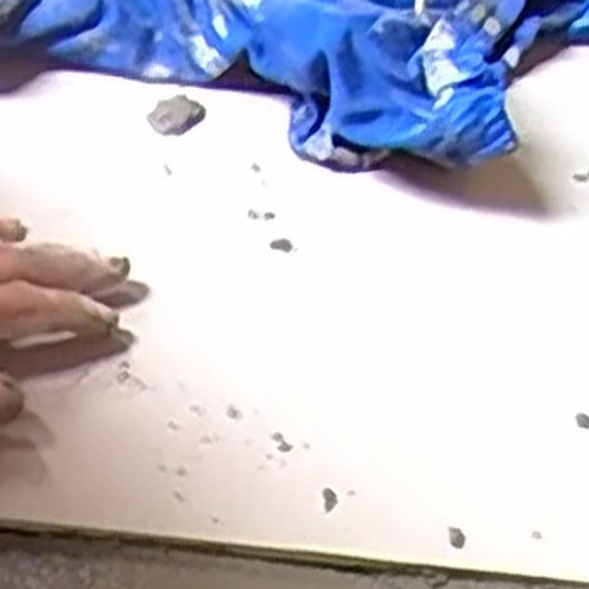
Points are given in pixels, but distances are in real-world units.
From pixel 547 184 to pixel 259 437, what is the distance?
0.252 meters

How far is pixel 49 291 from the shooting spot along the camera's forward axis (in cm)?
49.2

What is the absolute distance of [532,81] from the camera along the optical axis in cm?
72.1

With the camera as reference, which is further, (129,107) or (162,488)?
(129,107)

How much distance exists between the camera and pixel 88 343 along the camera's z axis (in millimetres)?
511

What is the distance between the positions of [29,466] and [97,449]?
0.028 meters

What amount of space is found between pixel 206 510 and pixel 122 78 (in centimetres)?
28.2

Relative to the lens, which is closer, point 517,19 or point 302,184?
point 302,184

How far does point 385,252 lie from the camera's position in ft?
1.963

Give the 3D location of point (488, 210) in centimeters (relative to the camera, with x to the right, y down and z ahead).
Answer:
(9.8, -4.2, 63.0)

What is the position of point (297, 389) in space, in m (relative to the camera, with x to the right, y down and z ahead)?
(0.001, 0.040, 0.517)

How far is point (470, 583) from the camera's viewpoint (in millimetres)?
464

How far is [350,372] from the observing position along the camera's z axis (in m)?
0.539

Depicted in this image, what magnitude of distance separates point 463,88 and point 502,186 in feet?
0.233

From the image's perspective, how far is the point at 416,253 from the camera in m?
0.601

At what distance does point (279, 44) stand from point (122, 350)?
0.197 m

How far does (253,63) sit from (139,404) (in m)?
0.223

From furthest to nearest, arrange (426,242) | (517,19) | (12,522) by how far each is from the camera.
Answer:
1. (517,19)
2. (426,242)
3. (12,522)

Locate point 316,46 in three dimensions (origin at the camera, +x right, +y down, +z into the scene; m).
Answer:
(0.011, -0.122, 0.613)

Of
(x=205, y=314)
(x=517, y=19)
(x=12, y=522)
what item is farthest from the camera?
(x=517, y=19)

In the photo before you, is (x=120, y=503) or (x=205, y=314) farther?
(x=205, y=314)

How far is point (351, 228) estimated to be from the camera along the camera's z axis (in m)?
0.600

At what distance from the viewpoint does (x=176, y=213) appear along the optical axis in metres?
0.600
